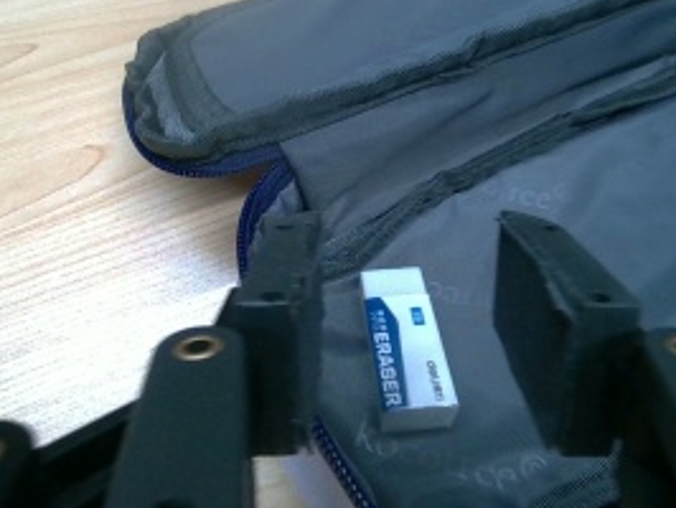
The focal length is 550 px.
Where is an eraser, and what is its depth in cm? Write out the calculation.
Pixel: (407, 349)
Edge pixels: (399, 271), (422, 427)
Apparent size = √((422 − 399)² + (427 − 271)²) = 158 px
True size ≈ 4.2 cm
Distance = focal length × true size ÷ apparent size = 550 × 4.2 ÷ 158 = 14.6 cm
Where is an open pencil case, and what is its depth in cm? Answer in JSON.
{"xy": [631, 161], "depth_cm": 18.3}
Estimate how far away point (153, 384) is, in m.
0.06
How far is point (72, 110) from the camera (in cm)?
20.5
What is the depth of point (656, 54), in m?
0.19
